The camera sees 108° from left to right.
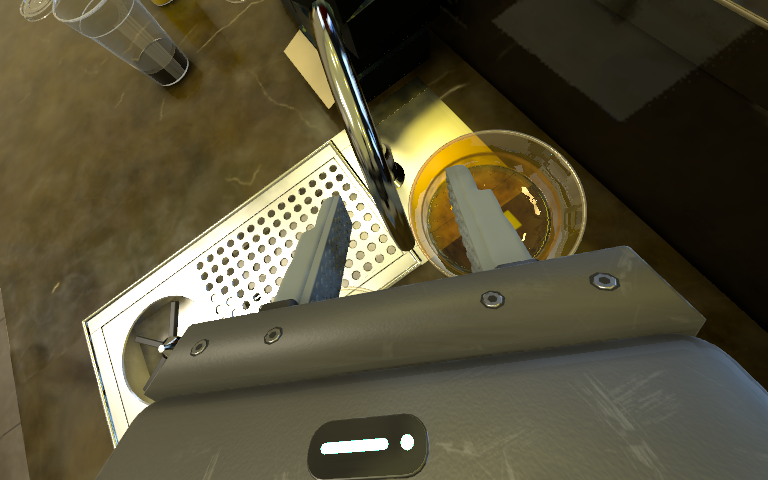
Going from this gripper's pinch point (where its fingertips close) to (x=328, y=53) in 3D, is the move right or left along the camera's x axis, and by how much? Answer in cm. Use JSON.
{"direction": "left", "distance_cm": 2.5}

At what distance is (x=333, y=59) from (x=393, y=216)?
6.0 centimetres

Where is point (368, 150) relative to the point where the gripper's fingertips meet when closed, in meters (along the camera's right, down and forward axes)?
(-0.012, -0.009, -0.050)

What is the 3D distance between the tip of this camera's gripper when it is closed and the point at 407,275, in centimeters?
15.9

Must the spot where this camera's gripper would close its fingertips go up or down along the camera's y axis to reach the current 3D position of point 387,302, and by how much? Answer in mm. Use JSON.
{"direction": "down", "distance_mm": 37}

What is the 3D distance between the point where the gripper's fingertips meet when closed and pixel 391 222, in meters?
0.034

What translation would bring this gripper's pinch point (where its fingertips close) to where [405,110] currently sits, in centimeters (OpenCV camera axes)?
(2.0, -13.6, 19.5)

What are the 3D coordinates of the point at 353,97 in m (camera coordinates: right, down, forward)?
(-0.010, -0.049, 0.097)

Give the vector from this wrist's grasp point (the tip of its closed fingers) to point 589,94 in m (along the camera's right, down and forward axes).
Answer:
(0.166, -0.099, 0.086)

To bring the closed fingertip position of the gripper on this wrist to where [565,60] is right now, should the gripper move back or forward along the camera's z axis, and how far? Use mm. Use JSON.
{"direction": "forward", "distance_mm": 85}

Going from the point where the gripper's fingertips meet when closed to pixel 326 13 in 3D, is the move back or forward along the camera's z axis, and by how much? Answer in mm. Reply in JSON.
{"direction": "back", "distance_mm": 46}

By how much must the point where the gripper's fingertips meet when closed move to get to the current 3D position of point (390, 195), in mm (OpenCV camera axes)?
(-4, 5, -40)

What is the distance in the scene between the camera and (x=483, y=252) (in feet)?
0.287

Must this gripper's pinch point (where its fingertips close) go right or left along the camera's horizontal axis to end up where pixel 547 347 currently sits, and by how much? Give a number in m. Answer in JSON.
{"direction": "right", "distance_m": 0.023}

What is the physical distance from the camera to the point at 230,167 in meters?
0.380

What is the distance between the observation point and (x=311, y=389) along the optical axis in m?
0.053

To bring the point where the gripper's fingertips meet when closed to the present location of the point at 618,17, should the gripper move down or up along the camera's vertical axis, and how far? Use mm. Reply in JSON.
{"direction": "up", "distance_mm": 123}

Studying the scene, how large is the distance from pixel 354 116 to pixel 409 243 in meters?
0.066

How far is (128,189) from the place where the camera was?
407 mm
